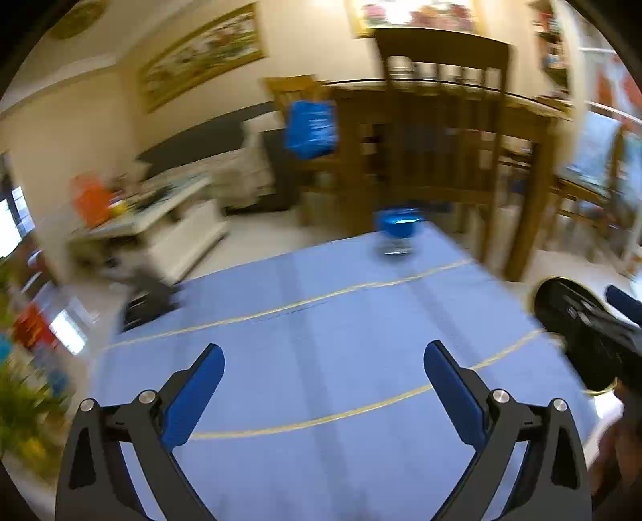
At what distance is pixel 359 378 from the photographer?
225 mm

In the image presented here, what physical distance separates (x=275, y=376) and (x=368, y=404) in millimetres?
100

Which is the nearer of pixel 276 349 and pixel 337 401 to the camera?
pixel 337 401

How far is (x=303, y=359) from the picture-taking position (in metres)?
0.253

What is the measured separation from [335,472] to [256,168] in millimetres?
1662

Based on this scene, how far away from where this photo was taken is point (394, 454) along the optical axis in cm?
16.0

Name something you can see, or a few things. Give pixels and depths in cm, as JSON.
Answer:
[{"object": "blue-clothed counter", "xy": [321, 321], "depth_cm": 29.0}, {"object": "blue-capped jar", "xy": [397, 235], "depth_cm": 35.3}]

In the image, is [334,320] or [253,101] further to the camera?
[253,101]

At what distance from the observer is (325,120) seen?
1.154 metres

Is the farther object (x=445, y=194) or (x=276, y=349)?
(x=445, y=194)

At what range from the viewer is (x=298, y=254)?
1.328 ft

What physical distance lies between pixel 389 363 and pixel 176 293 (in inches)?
14.16

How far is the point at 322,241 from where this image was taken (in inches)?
51.21

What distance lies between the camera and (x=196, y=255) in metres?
1.305

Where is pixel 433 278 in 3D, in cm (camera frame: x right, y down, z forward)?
(15.5, 0.3, 31.8)

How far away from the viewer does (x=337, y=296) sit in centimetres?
31.8

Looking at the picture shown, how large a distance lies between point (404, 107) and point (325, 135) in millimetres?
657

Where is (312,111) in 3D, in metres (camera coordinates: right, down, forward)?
(-0.053, -0.871, 1.089)
